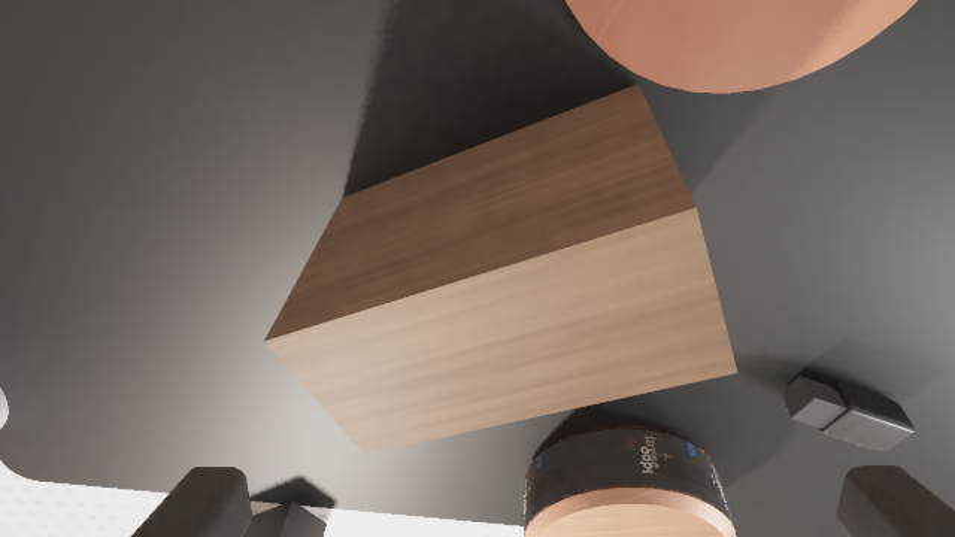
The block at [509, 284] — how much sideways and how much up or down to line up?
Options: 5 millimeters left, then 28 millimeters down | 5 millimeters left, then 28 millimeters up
5 millimeters left, then 28 millimeters up
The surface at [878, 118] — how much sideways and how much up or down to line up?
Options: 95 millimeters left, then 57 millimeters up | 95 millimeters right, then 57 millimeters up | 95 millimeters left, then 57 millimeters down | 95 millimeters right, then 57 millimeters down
95 millimeters right, then 57 millimeters up
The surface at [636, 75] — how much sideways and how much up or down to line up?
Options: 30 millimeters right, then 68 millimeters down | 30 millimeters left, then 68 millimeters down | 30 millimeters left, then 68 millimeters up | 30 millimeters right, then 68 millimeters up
30 millimeters right, then 68 millimeters up
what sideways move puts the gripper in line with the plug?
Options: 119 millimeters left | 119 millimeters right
119 millimeters right
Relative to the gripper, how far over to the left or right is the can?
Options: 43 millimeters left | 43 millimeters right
43 millimeters right
